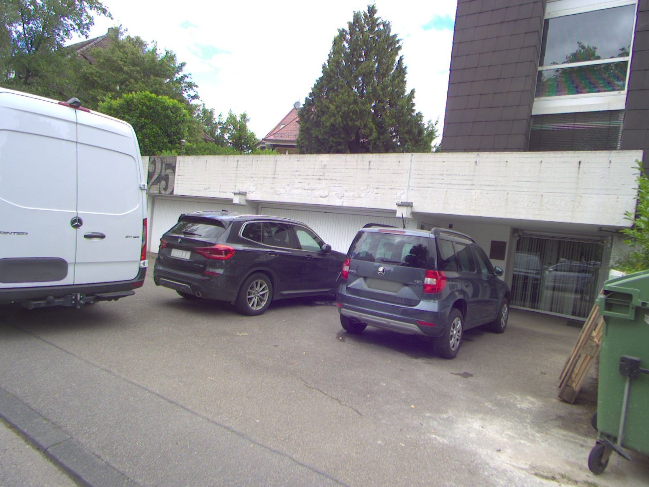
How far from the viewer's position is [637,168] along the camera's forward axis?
4.10 metres

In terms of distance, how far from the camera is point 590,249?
1130 centimetres

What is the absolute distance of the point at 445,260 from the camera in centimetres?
505

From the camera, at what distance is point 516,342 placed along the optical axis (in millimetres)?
6563

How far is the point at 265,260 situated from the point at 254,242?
0.34 metres

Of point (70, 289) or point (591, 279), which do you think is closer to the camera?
point (70, 289)

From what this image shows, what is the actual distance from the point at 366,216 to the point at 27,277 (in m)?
7.49

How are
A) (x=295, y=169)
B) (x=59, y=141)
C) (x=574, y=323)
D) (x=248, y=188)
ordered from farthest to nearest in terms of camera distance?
(x=248, y=188) > (x=295, y=169) > (x=574, y=323) > (x=59, y=141)

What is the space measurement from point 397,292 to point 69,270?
3.98 m

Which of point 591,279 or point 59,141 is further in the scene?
point 591,279

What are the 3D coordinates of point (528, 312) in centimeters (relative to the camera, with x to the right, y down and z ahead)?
(526, 171, 995)

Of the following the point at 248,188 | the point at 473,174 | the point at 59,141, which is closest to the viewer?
the point at 59,141

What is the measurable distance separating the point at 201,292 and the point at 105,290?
1.33 metres

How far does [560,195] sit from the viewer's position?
7.50 m

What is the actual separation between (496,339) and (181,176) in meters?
11.4

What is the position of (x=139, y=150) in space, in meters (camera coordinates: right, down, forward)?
(-2.48, -1.21, 5.60)

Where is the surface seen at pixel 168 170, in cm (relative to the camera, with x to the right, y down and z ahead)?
(-542, -244, 1443)

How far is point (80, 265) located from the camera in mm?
4976

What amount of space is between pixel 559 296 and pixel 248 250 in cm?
813

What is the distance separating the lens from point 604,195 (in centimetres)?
710

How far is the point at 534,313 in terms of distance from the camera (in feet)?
32.4

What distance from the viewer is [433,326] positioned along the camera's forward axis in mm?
4863

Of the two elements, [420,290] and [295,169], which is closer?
[420,290]
